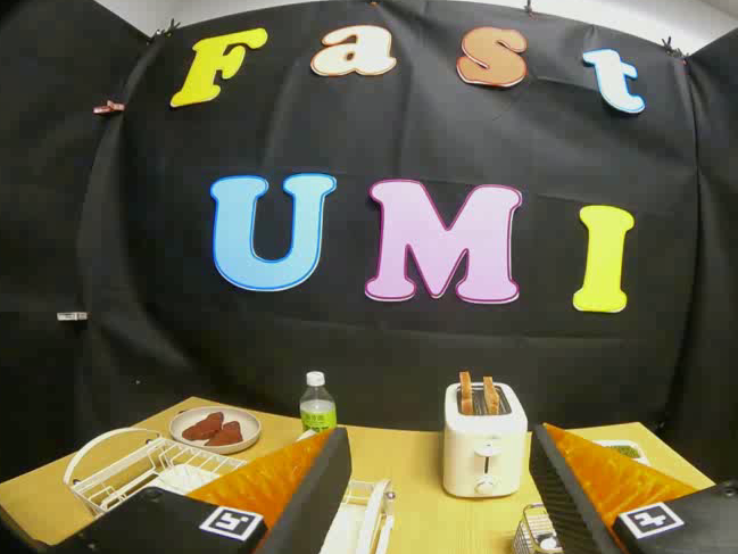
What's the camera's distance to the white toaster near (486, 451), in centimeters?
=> About 43.1 cm from the camera.
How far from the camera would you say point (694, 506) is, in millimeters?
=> Estimated at 45 mm.
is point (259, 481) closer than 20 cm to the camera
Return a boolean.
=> True
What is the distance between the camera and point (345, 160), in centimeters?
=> Roughly 82.4 cm from the viewpoint.
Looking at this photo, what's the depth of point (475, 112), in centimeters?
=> Its depth is about 80.4 cm.
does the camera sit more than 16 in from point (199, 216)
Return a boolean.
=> True
